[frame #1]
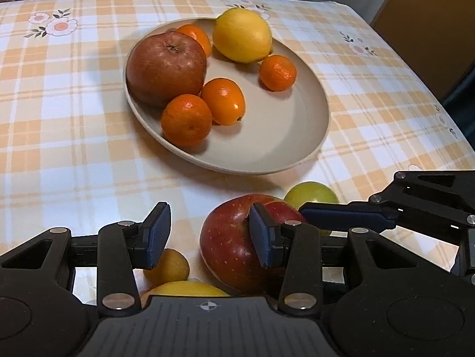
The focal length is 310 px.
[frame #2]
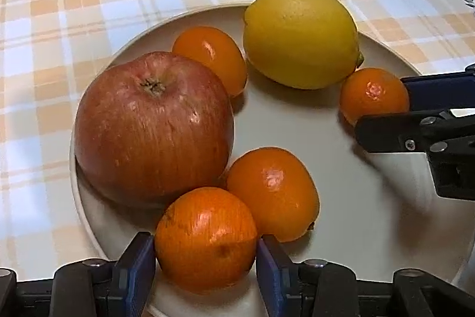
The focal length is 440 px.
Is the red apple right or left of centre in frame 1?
left
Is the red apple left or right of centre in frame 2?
left
